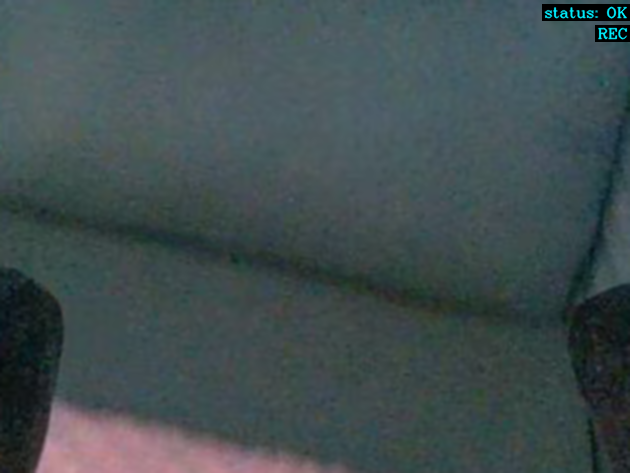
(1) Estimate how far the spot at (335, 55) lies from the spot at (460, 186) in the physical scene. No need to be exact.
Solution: I'd say 13 cm.
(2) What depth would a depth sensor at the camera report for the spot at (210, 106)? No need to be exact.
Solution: Its depth is about 58 cm.
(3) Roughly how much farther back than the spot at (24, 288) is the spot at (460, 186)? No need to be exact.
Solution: The spot at (460, 186) sits 48 cm further back.
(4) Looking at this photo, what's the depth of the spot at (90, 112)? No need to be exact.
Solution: Roughly 60 cm from the viewpoint.
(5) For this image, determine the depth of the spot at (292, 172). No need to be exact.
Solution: About 58 cm from the camera.
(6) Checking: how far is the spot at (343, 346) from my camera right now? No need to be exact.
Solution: 55 cm or so.
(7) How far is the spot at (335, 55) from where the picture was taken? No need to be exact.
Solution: Maybe 57 cm.
